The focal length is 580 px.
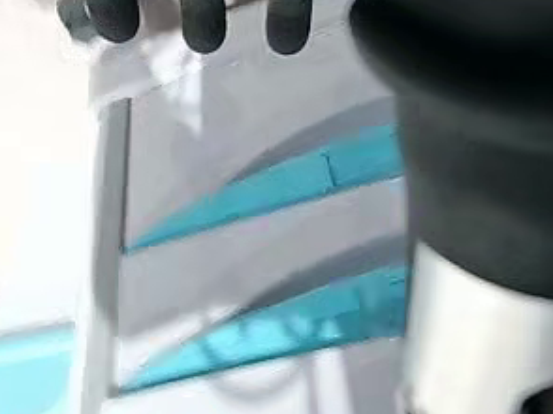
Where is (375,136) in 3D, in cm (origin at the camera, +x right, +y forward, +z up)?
(6.5, 39.5, 4.8)

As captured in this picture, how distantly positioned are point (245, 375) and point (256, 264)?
7.4 cm

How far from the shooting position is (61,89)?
804 millimetres

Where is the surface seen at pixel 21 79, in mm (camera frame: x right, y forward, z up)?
(-361, 784, 180)

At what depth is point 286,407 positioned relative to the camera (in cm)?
29.8

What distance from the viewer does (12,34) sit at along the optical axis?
2.403ft

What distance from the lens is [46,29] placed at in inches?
28.88

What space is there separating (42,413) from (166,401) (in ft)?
0.518

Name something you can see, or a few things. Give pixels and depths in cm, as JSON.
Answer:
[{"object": "drawers", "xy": [256, 196], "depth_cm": 40.1}]

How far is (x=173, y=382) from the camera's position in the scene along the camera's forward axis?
1.089 feet

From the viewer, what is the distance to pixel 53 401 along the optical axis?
16.81 inches

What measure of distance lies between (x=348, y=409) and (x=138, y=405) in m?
0.126

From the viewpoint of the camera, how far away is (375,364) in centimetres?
29.4

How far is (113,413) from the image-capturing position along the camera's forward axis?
13.22 inches
